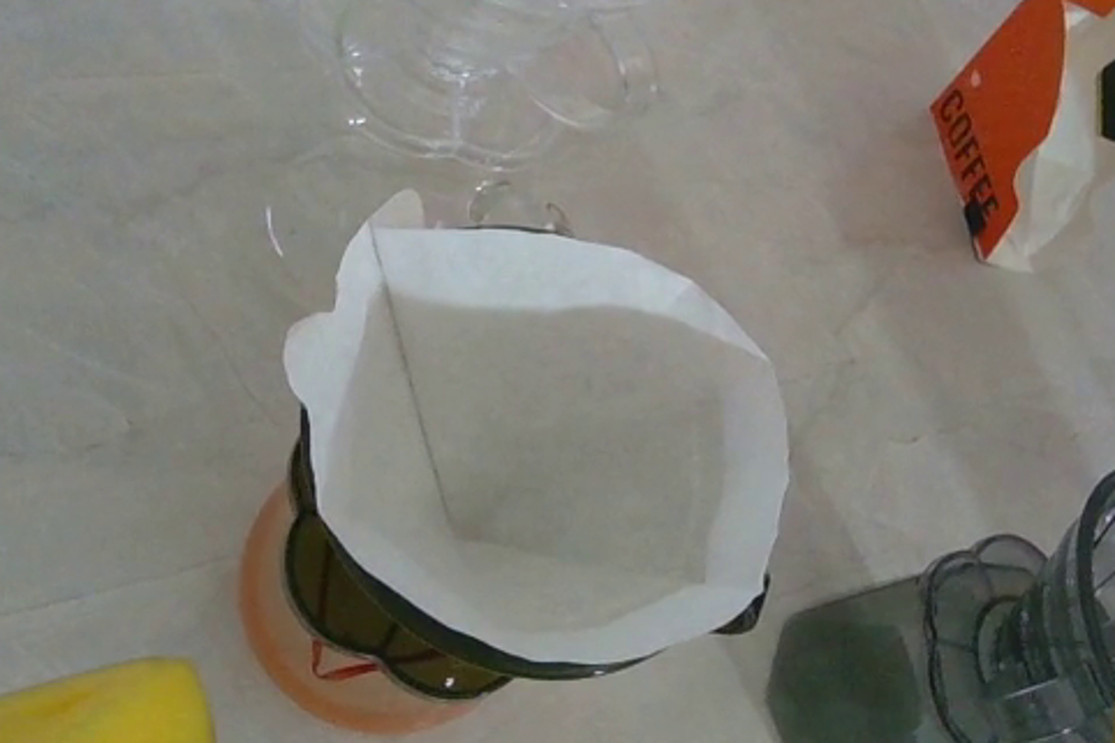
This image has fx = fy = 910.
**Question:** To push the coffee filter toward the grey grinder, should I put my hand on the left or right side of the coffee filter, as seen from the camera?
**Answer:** Left

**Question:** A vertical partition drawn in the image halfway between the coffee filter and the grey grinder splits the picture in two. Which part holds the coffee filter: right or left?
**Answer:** Left

